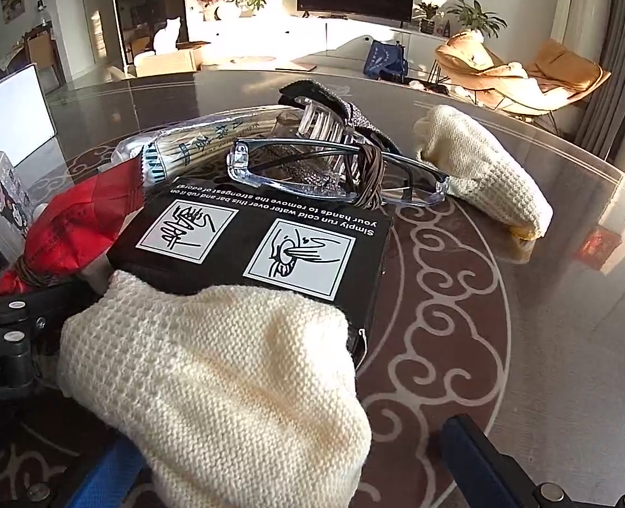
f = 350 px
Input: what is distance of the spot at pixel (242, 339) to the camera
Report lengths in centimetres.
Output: 7.8
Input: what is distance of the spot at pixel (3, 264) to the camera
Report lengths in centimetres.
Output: 15.1
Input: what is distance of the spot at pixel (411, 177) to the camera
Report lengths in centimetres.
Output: 19.0
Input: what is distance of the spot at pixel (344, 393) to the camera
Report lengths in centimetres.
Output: 7.5
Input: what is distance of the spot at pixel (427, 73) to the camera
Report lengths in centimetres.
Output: 219.5
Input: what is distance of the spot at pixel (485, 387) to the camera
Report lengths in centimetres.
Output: 11.9
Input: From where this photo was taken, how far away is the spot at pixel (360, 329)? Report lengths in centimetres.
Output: 9.7
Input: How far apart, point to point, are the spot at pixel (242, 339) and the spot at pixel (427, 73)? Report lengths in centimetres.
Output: 266.1
